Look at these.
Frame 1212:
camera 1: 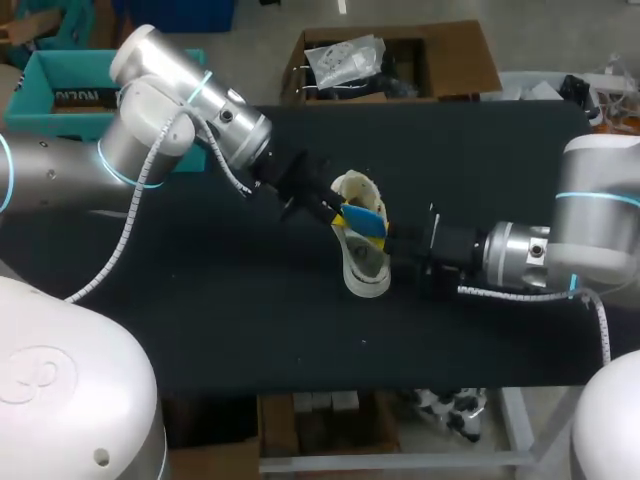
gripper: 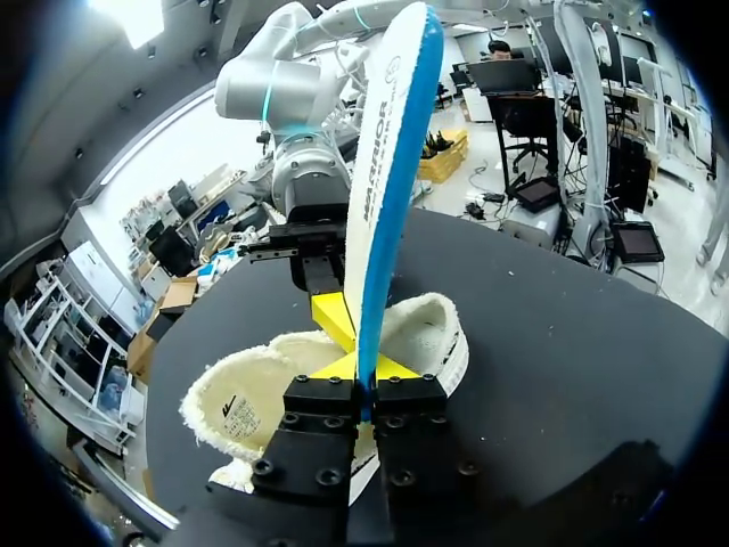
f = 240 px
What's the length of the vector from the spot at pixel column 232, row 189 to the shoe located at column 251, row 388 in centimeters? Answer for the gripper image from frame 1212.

~441.6 centimeters.

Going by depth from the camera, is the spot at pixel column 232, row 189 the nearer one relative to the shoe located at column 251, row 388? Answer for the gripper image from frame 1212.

No.

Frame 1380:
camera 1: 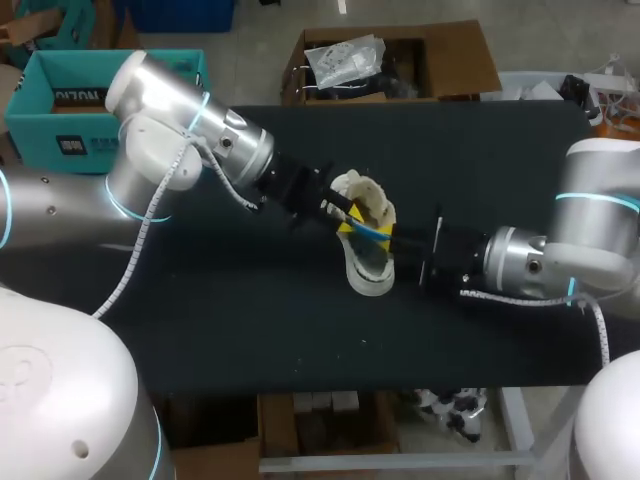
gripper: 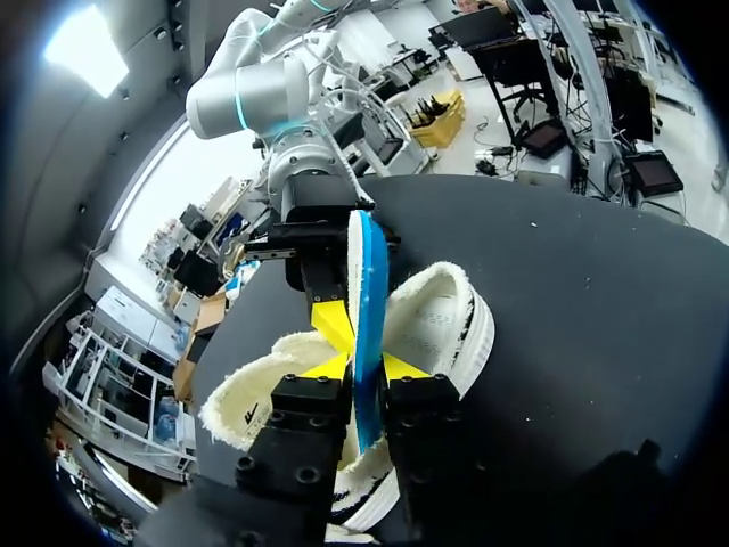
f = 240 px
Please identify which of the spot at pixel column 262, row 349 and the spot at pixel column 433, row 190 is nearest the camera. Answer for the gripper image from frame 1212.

The spot at pixel column 262, row 349.

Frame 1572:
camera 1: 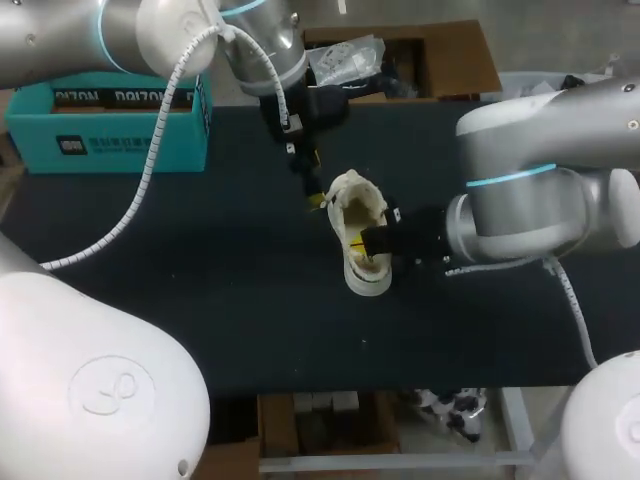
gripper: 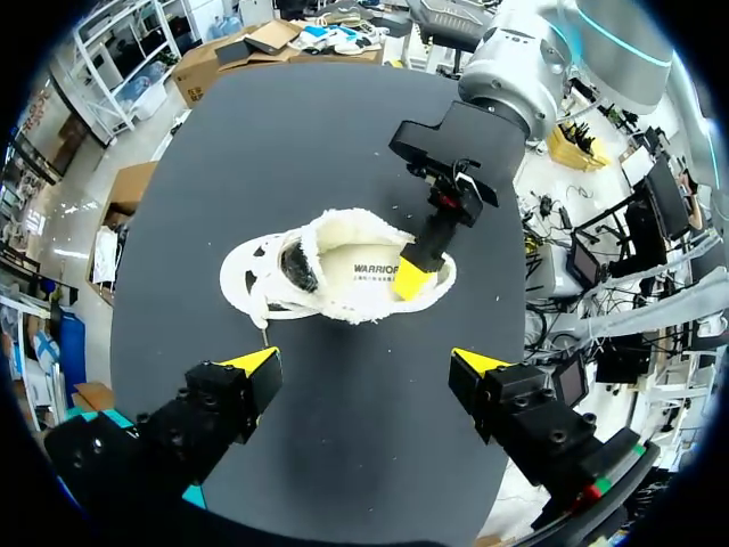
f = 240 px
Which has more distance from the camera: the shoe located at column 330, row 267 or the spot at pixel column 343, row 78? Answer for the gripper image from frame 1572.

The spot at pixel column 343, row 78.

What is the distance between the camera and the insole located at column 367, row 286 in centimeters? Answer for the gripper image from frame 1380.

~9.0 centimeters.

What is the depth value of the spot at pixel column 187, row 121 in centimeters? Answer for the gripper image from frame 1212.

~279.9 centimeters.

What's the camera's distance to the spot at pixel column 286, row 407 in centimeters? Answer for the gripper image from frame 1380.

~7.2 centimeters.

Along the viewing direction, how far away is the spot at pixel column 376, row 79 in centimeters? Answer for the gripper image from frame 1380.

~188.4 centimeters.

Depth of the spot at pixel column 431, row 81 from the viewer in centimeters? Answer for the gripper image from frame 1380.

~395.7 centimeters.

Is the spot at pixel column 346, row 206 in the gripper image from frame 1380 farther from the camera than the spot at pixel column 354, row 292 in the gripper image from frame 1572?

No.

